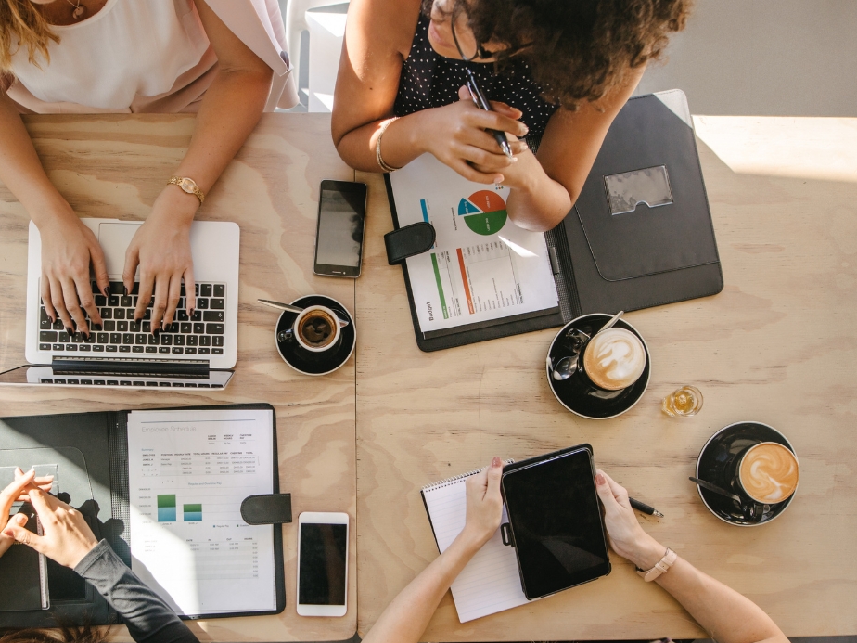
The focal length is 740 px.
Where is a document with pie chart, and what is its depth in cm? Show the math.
Location: (469, 251)
Edges: (407, 165), (517, 318)
Span in the image = √((517 - 407)² + (318 - 165)²) = 188 px
Real span ≈ 27.6 cm
Distance = focal length · real span / span in the image = 740 · 27.6 / 188 = 108.6 cm
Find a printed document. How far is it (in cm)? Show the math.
Location: (202, 507)
Edges: (189, 409), (216, 612)
Span in the image = √((216 - 189)² + (612 - 409)²) = 205 px
Real span ≈ 29.1 cm
Distance = focal length · real span / span in the image = 740 · 29.1 / 205 = 105.0 cm
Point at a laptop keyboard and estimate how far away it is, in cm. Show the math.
Location: (140, 328)
Edges: (38, 335), (232, 328)
Span in the image = √((232 - 38)² + (335 - 328)²) = 194 px
Real span ≈ 27.8 cm
Distance = focal length · real span / span in the image = 740 · 27.8 / 194 = 106.0 cm
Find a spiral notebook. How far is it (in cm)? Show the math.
Location: (486, 562)
Edges: (440, 481), (500, 610)
Span in the image = √((500 - 440)² + (610 - 481)²) = 142 px
Real span ≈ 20.3 cm
Distance = focal length · real span / span in the image = 740 · 20.3 / 142 = 105.8 cm
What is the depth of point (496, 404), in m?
1.078
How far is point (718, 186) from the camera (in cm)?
110.1
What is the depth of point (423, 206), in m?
1.084
